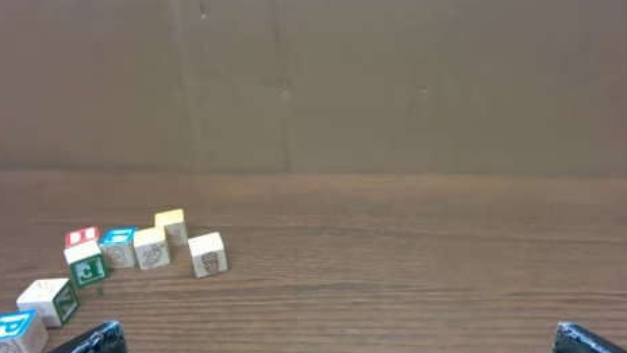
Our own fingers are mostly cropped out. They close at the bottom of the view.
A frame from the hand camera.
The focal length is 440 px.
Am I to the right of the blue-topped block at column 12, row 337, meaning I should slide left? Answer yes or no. Yes.
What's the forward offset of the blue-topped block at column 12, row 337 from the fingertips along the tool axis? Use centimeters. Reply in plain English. In the gripper's forward direction, the gap from the tips to the blue-topped block at column 12, row 337 measures 17.6 centimeters.
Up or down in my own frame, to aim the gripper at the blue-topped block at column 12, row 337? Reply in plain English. To aim directly at the blue-topped block at column 12, row 337, the end effector must shift, in its own frame, down.
